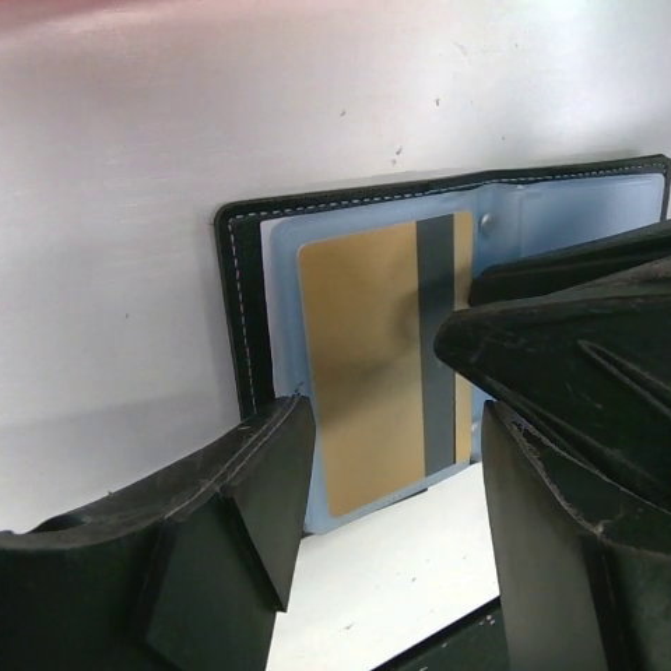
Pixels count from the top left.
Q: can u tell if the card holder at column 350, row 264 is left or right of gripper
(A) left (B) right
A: (A)
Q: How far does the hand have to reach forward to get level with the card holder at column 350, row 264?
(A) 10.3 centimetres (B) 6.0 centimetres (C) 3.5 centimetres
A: (C)
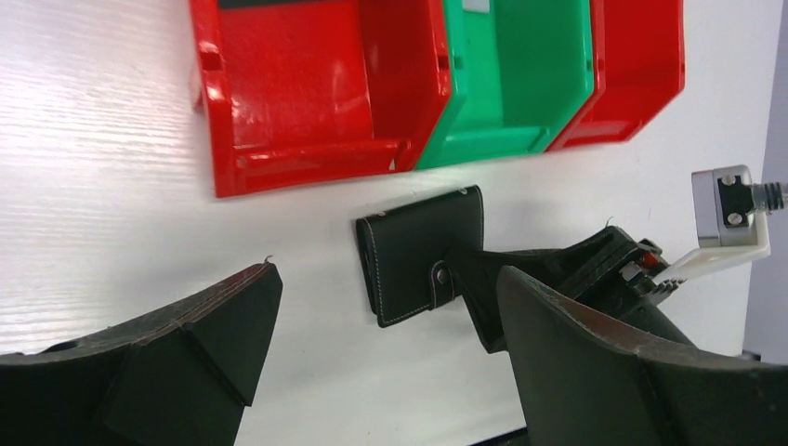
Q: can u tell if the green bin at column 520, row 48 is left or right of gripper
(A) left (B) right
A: (B)
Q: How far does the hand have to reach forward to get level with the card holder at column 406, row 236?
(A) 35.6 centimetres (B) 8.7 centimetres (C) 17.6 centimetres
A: (B)
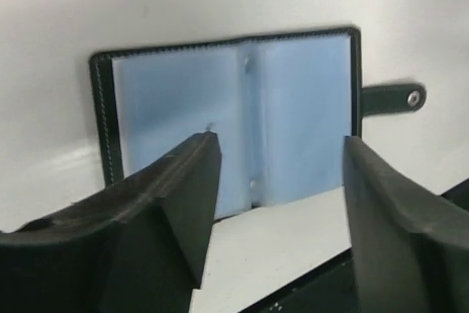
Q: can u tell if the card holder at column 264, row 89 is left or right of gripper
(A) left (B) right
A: (A)
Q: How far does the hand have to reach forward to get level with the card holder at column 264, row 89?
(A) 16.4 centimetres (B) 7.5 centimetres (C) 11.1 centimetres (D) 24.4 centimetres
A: (B)
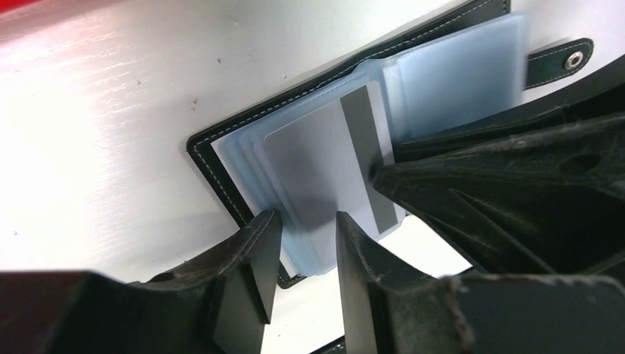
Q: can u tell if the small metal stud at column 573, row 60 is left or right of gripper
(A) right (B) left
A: (A)
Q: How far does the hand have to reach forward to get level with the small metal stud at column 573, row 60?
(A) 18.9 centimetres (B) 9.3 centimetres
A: (B)
